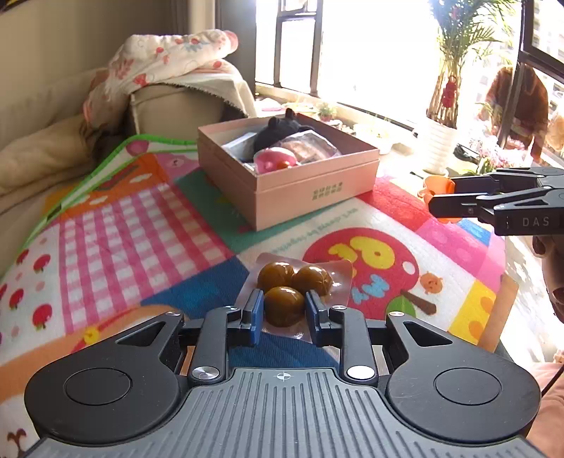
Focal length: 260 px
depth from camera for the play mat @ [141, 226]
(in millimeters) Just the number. 292
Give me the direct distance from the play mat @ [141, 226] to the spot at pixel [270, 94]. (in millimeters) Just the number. 3255
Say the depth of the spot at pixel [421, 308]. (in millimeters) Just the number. 217
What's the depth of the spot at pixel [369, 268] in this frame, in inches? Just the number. 10.1
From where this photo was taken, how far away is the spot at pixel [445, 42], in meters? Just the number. 1.105
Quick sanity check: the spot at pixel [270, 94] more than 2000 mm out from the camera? yes
